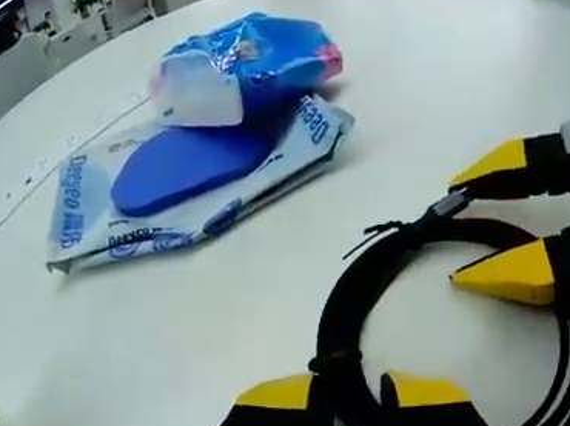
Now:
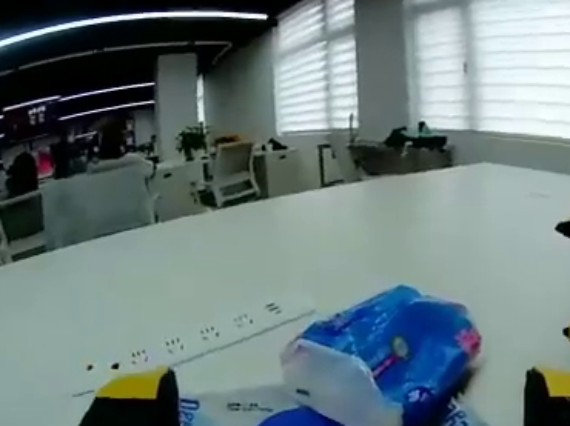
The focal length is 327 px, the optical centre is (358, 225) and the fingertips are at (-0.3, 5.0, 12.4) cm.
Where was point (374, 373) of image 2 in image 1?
[219, 64]
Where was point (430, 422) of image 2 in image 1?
[280, 111]
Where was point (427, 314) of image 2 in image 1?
[278, 26]
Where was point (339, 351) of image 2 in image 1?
[188, 54]
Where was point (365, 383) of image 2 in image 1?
[211, 72]
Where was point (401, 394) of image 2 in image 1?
[240, 73]
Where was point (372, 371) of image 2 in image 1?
[217, 62]
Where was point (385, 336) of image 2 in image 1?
[235, 42]
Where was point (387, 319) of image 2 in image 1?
[239, 32]
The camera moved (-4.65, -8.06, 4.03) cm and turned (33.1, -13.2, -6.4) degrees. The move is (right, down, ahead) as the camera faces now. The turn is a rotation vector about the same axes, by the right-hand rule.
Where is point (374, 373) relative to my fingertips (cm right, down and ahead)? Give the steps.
In image 1: (219, 64)
Lens distortion: too large to triangulate
Estimated depth ≈ 17.9 cm
Right of the camera ≈ 0.9 cm
Down from the camera ≈ 8.7 cm
From the fingertips = (right, down, depth) - fingertips = (0.9, 8.7, 17.9) - (-0.3, 5.0, 12.4) = (1.2, 3.7, 5.5) cm
Between the fingers? no
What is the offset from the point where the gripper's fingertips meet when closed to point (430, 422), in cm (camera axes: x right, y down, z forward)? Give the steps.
In image 1: (280, 111)
Lens distortion: too large to triangulate
Estimated depth ≈ 19.0 cm
Right of the camera ≈ 4.9 cm
Down from the camera ≈ 13.4 cm
From the fingertips = (right, down, depth) - fingertips = (4.9, 13.4, 19.0) - (-0.3, 5.0, 12.4) = (5.2, 8.4, 6.6) cm
Between the fingers? no
